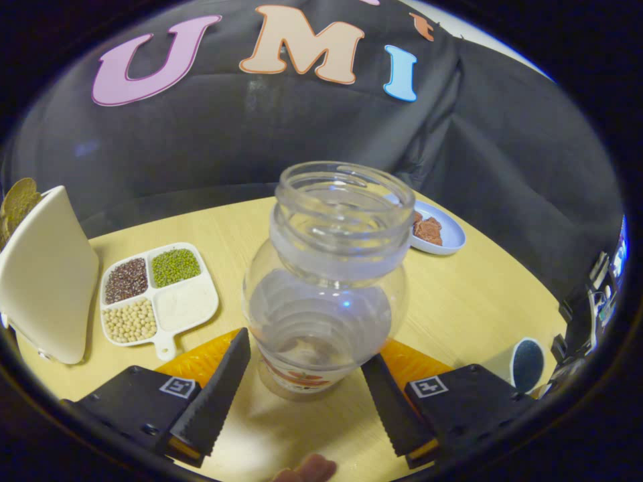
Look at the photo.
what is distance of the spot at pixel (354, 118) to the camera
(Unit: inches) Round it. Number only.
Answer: 21
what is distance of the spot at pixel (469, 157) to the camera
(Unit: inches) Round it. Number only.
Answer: 30
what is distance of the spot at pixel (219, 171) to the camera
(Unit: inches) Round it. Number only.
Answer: 18
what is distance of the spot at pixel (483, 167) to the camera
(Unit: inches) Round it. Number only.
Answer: 29
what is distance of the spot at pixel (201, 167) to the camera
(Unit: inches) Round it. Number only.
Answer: 16
